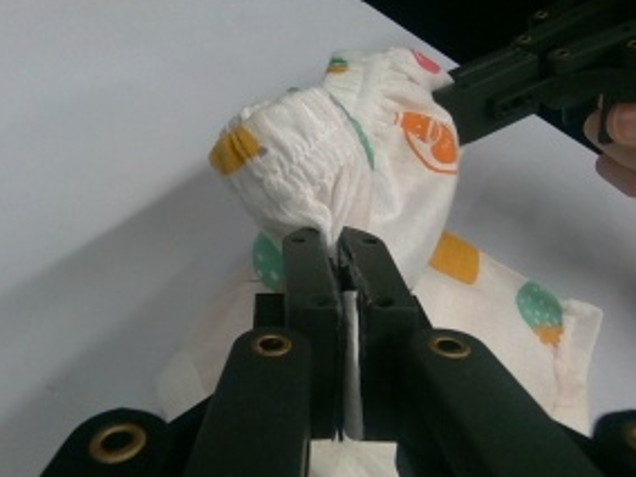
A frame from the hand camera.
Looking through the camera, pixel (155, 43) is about 26.1 cm away.
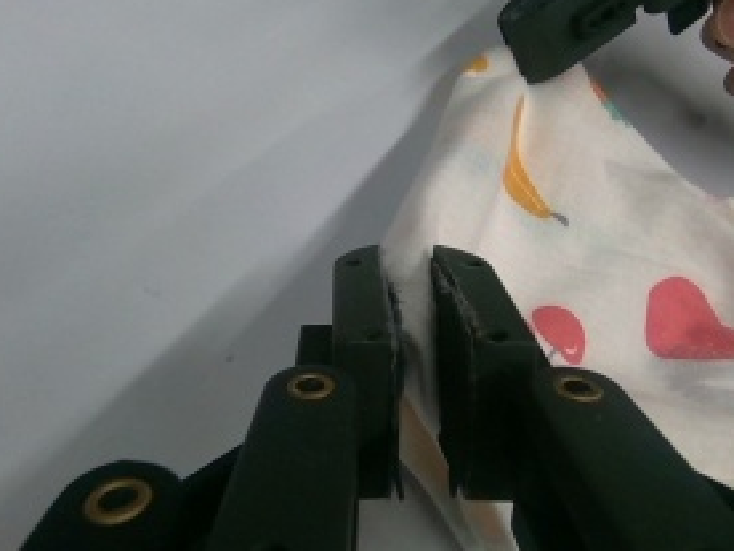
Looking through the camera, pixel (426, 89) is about 19.5 cm away.
